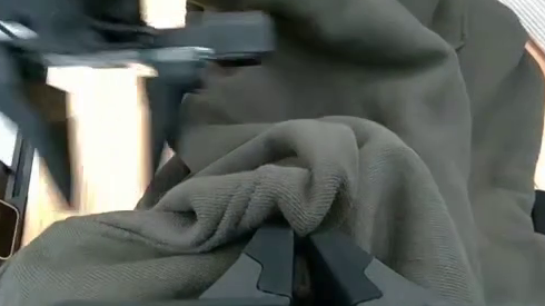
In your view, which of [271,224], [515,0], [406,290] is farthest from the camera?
[515,0]

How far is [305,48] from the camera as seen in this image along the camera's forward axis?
0.199 metres

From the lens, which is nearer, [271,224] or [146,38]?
[271,224]

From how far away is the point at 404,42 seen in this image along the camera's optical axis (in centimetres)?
19.3

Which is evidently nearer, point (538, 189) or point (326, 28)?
point (326, 28)

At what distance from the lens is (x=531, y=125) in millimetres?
260

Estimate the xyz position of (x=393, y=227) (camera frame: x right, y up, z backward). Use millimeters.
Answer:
(39, -24, -116)

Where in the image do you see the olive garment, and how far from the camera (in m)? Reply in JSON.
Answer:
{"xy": [278, 208], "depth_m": 0.095}

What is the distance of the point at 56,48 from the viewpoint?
16.7cm

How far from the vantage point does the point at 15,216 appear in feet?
0.876

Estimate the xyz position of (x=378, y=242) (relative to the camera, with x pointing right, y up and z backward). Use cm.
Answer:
(3.3, -2.8, -11.3)

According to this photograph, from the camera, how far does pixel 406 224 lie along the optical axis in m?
0.114

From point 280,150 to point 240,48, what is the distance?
0.228ft

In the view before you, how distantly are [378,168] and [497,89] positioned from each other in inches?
8.37

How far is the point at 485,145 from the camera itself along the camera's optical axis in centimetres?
25.5

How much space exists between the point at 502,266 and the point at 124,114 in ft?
1.016

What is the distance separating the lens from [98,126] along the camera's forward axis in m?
0.325

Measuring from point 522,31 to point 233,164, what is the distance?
11.18 inches
